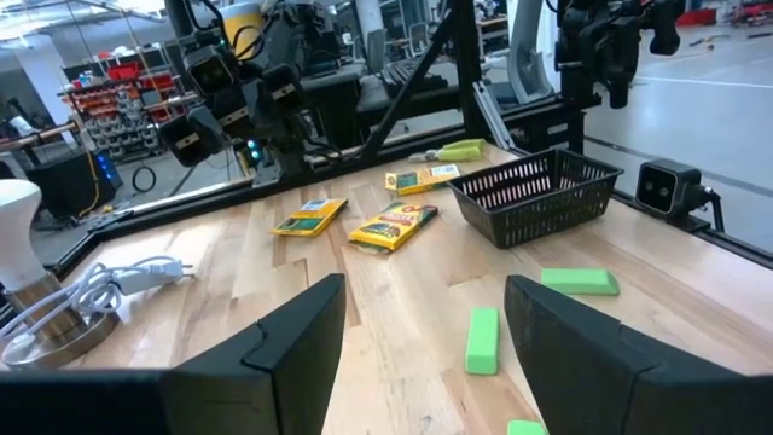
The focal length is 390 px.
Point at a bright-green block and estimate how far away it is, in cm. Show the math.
Location: (484, 322)
Opposite edges: (468, 340), (497, 341)
Size in the image = sqrt((497 - 468)^2 + (341 - 340)^2) = 29 px
Actual size: about 2.5 cm
Depth = focal length * actual size / size in the image = 390 * 2.5 / 29 = 33.6 cm
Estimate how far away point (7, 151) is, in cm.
385.2
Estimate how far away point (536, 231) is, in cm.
48.1
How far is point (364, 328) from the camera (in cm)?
41.4
